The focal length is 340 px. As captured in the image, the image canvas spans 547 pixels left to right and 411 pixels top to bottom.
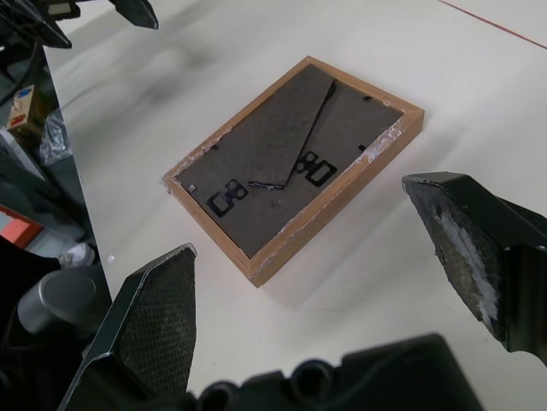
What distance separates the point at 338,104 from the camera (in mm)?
233

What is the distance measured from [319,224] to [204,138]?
141 millimetres

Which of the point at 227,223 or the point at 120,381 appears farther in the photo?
the point at 227,223

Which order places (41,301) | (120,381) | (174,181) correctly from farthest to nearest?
(41,301), (174,181), (120,381)

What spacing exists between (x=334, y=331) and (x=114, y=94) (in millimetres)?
330

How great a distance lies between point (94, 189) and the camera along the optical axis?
30.3 centimetres

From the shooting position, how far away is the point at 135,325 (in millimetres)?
69

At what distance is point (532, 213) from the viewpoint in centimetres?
6.8

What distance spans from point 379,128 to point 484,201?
15.6 cm

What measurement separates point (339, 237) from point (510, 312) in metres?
0.137

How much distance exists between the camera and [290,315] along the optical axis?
190mm

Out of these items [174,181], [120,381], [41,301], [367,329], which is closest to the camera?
[120,381]

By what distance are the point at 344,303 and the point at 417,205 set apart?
4.06 inches

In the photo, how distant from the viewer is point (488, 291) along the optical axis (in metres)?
0.069

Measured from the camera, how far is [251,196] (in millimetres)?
214

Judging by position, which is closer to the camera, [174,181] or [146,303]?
[146,303]

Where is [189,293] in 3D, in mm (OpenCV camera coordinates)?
(-22, 25, 95)

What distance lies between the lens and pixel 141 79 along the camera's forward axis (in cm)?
36.1

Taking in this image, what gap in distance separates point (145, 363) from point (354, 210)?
0.533 ft

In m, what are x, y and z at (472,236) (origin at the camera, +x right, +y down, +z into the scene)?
(0.042, 0.006, 0.068)

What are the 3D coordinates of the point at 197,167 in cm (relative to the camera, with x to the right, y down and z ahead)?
(-5.2, -2.7, 24.2)

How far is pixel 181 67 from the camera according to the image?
0.350 meters

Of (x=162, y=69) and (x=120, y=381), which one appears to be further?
(x=162, y=69)
